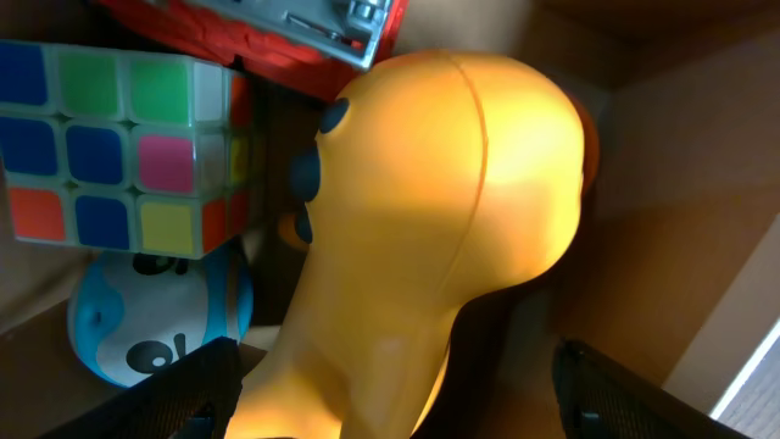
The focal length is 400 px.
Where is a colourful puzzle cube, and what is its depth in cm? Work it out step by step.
Pixel: (131, 138)
Edges: (118, 248), (136, 53)
Size in pixels = sqrt((136 - 118)**2 + (248 - 53)**2) = 196 px
Physical size ~ 5.3 cm
Distance = focal length * physical size / size in pixels = 400 * 5.3 / 196 = 10.8 cm
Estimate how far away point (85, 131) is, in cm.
10.1
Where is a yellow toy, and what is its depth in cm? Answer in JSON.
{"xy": [443, 207], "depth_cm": 8.3}
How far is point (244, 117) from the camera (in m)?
0.13
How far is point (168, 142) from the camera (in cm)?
10.2
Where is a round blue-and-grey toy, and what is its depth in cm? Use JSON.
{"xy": [155, 304], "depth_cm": 12.1}
